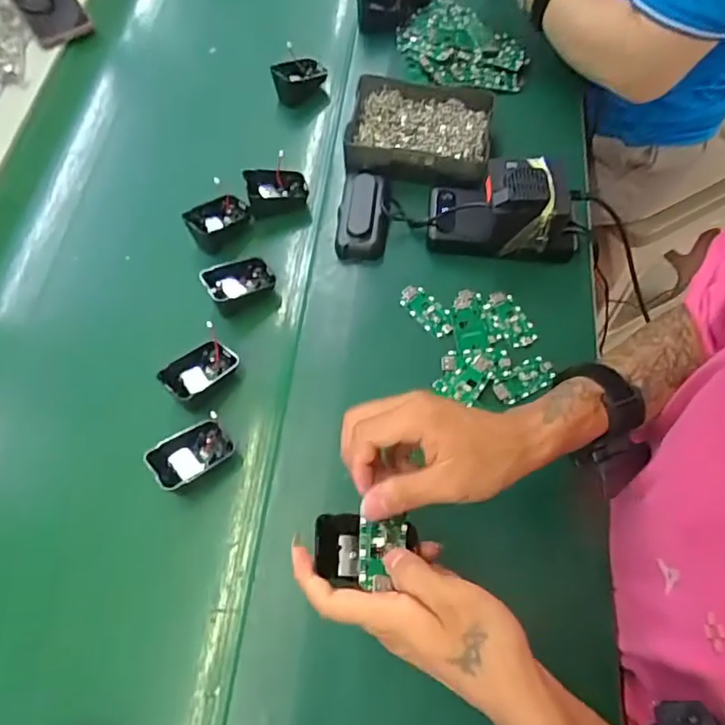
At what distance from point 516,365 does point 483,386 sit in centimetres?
4.5

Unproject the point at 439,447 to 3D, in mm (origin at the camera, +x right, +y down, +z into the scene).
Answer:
(49, 54, 345)

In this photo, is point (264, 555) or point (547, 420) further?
point (264, 555)

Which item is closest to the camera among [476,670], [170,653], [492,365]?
[476,670]

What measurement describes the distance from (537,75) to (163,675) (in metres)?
0.893

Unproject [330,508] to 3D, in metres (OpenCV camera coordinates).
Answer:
(-0.028, 0.131, 0.485)

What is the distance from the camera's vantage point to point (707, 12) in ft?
1.873

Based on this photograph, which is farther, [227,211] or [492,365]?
[227,211]

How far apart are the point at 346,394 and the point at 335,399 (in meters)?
0.012

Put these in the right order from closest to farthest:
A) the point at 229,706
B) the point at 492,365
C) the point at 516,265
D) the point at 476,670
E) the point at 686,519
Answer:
the point at 476,670 < the point at 686,519 < the point at 229,706 < the point at 492,365 < the point at 516,265

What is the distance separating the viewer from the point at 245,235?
637mm

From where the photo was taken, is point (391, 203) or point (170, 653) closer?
point (391, 203)

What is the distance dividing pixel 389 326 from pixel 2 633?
0.546 metres

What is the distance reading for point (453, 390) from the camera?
0.516 m

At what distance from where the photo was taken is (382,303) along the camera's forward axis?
570 mm

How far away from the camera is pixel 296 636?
17.04 inches

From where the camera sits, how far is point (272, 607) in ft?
1.432

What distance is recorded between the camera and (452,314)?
0.555 metres

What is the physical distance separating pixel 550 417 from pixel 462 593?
135 millimetres

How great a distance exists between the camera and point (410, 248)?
1.989 feet

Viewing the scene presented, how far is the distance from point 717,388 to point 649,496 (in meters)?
0.099

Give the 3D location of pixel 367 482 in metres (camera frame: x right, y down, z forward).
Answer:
(0.004, 0.077, 0.350)

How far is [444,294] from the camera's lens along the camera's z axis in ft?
1.941
